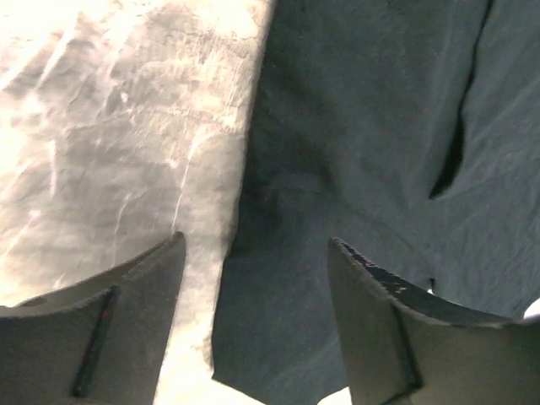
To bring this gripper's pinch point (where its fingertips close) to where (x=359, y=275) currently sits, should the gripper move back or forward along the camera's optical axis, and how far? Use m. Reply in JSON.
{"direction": "back", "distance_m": 0.051}

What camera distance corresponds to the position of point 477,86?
20.1 cm

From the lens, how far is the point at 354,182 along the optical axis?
0.629ft

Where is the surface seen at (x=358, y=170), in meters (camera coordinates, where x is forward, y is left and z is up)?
(0.188, -0.051, 0.019)

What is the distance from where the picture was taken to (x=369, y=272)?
0.10 meters

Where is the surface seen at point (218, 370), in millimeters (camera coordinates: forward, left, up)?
(209, 32, -106)

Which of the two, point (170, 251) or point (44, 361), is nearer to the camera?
point (44, 361)

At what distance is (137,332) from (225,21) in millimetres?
108

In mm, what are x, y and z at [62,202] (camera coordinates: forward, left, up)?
(119, 75, 1)

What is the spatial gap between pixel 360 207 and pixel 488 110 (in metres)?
0.11

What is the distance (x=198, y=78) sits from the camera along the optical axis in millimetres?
122

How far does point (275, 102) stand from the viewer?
0.14 metres

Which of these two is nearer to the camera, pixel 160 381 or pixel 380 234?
pixel 160 381

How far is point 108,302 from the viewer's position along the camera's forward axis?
79 mm

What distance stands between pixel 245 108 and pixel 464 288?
0.34m

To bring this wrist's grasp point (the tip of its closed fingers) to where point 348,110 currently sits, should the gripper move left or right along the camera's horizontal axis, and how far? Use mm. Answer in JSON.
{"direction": "right", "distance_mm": 46}

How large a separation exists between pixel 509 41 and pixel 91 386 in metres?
0.26

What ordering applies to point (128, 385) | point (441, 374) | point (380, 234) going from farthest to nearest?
point (380, 234), point (128, 385), point (441, 374)

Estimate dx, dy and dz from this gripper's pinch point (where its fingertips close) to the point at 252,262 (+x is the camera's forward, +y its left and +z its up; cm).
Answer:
(3.0, 0.3, -1.4)

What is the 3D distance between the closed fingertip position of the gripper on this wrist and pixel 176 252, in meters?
0.04

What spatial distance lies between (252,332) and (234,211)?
0.09m

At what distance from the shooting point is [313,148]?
0.531 feet

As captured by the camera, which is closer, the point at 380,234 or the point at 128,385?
the point at 128,385

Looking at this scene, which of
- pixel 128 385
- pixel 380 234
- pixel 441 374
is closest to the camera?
pixel 441 374

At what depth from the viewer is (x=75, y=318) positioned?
0.07 m

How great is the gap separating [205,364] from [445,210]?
210 mm

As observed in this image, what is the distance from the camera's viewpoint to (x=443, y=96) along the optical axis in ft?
0.64
